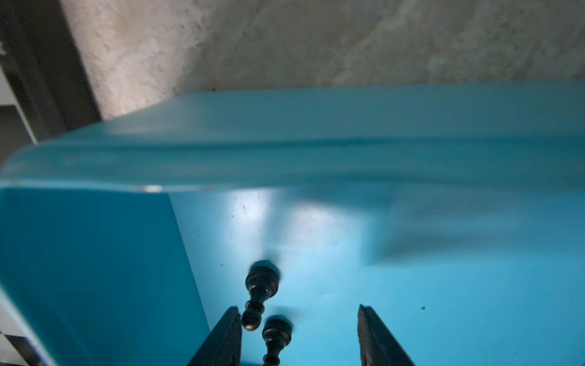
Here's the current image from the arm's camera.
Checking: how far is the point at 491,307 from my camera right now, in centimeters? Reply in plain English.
The point at 491,307 is at a depth of 10.7 cm.

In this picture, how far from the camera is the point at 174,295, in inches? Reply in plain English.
The camera sees the point at 174,295 at a depth of 4.4 in.

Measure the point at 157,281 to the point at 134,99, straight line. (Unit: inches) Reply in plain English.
The vector from the point at 157,281 to the point at 134,99 has a length of 2.7 in.

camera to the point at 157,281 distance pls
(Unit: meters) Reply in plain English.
The point at 157,281 sits 0.102 m from the camera.

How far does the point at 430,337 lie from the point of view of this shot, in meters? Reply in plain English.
The depth of the point at 430,337 is 0.120 m.

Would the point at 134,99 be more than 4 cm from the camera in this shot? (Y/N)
Y

